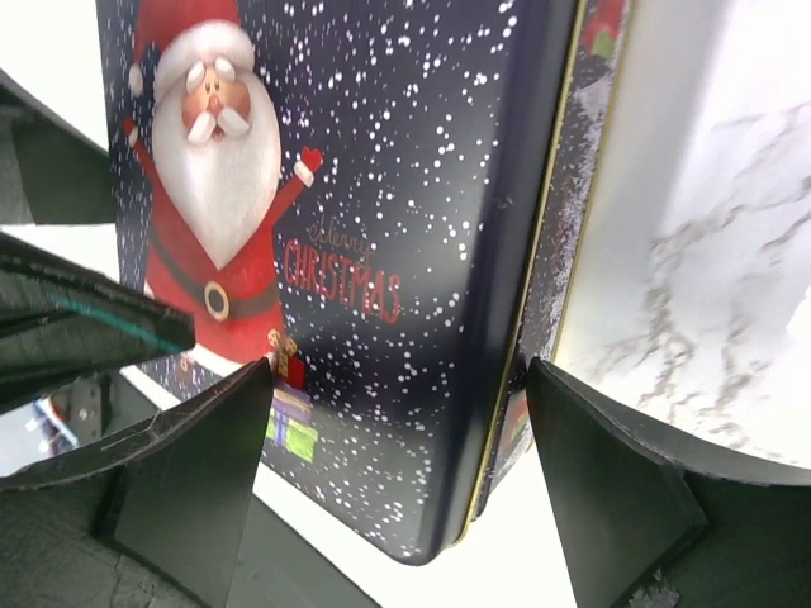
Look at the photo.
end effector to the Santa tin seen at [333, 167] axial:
23 mm
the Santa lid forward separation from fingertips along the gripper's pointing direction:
71 mm
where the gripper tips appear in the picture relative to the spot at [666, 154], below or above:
below
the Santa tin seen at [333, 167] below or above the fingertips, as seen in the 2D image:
above
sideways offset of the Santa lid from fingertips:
left by 59 mm
